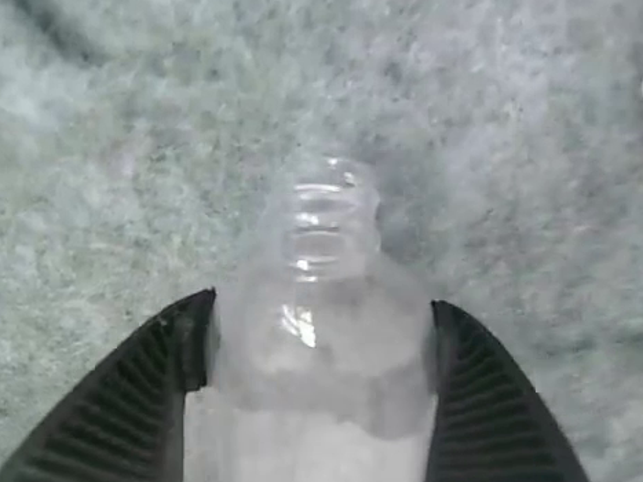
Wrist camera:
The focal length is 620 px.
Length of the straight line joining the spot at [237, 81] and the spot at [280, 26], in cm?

1.3cm

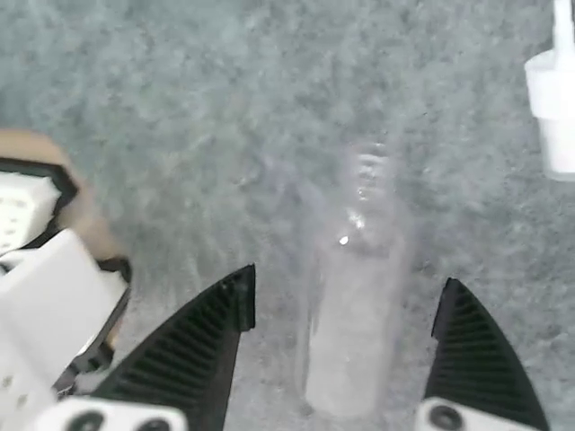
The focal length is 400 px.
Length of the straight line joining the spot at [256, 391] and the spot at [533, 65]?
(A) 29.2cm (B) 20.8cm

(B)

